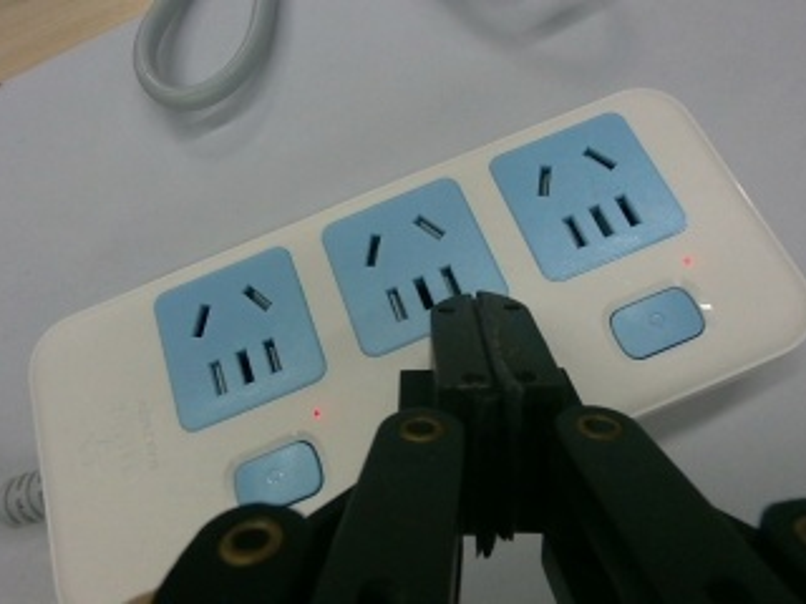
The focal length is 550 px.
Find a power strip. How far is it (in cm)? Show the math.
Location: (212, 383)
Edge pixels: (45, 484), (751, 206)
Size in pixels = sqrt((751 - 45)**2 + (484 - 206)**2) = 759 px
Actual size ~ 16.4 cm
Distance = focal length * actual size / size in pixels = 550 * 16.4 / 759 = 11.9 cm
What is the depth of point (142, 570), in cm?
10.9
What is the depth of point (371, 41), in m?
0.18
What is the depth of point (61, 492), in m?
0.12
